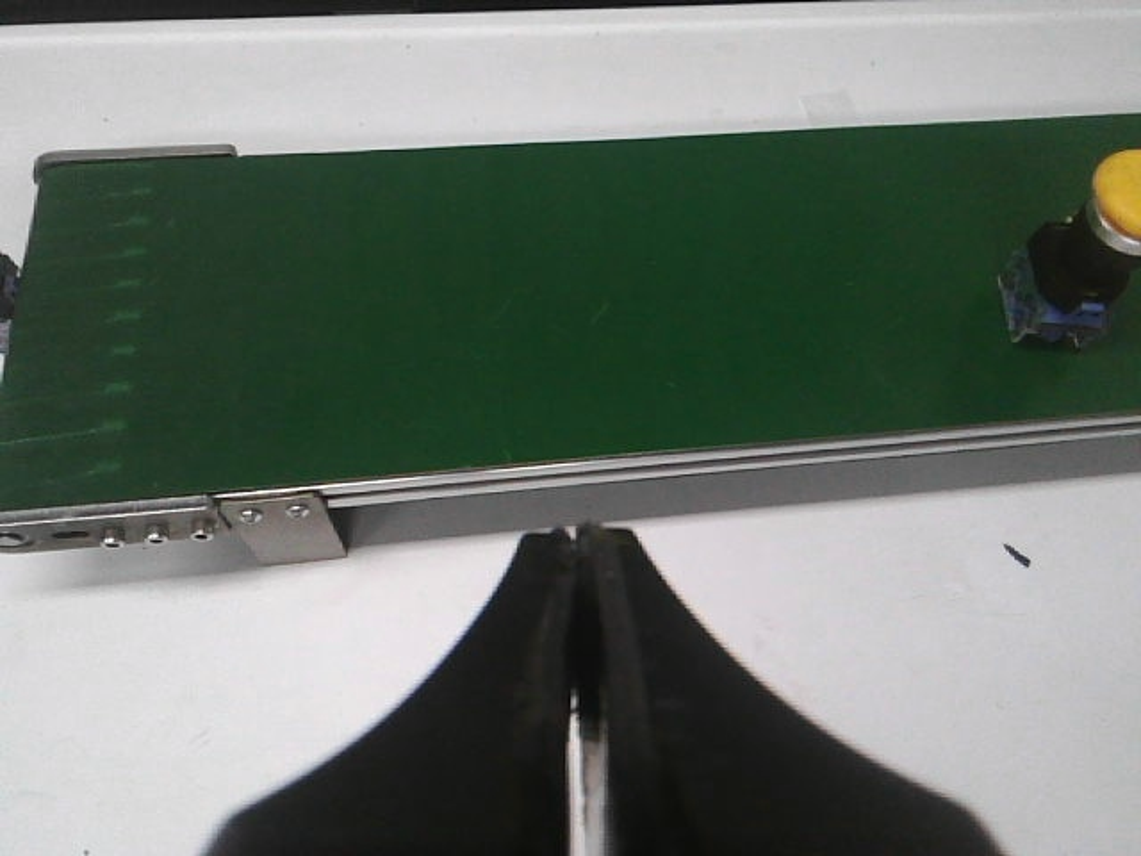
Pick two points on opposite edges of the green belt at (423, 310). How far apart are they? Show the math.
Physical size ≈ 38.0 cm
Edge pixels: (14, 338), (998, 273)
Size in pixels = √((998 - 14)² + (338 - 273)²) = 986 px
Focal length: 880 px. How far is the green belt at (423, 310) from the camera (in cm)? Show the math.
Distance from the camera = focal length · physical size / size in pixels = 880 · 38.0 / 986 = 33.9 cm
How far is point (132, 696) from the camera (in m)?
0.330
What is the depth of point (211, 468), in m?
0.302
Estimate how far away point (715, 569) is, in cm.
37.2
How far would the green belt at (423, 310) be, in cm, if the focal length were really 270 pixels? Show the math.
Distance from the camera = focal length · physical size / size in pixels = 270 · 38.0 / 986 = 10.4 cm
